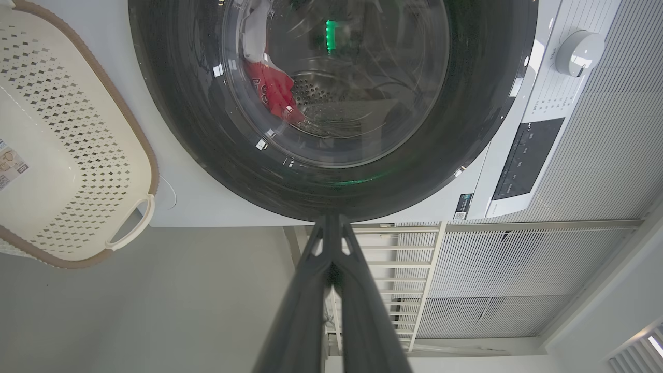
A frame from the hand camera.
Prompt: which of the round white knob at x=579, y=51 and the dark control panel at x=525, y=158 does the camera see from farther away
Reply in plain English.
Response: The dark control panel.

Prompt: Can the hand, opened 10 cm, get around the round white knob at x=579, y=51? (yes/no)
Response: yes

